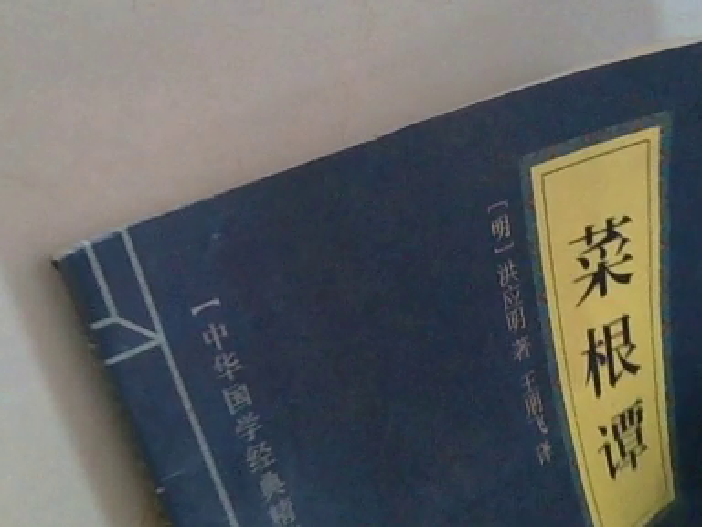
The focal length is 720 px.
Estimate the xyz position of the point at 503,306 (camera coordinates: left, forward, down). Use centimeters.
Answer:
(-2.9, 14.1, 0.8)

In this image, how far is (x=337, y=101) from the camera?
13.9 cm

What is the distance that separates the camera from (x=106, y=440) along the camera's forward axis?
4.21 inches

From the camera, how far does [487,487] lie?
14.1 centimetres

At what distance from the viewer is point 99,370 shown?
10.7 centimetres

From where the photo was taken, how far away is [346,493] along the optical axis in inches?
4.85

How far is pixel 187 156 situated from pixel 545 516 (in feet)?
0.337

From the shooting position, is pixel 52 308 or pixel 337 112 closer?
pixel 52 308

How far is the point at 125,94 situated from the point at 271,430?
0.059 m

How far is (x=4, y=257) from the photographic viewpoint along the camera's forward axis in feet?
0.329

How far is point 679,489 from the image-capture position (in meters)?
0.179

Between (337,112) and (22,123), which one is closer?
(22,123)

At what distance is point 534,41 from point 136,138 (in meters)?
0.102

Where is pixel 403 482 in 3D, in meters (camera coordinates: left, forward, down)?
(-0.009, 0.130, 0.040)

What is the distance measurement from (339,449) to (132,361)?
0.040m

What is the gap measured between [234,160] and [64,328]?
0.135 ft

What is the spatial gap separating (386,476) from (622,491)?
68 millimetres

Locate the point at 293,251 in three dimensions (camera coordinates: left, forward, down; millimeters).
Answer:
(10, 119, -2)

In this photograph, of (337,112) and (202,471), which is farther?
(337,112)

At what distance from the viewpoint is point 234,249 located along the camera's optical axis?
0.374ft

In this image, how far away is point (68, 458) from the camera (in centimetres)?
10.3
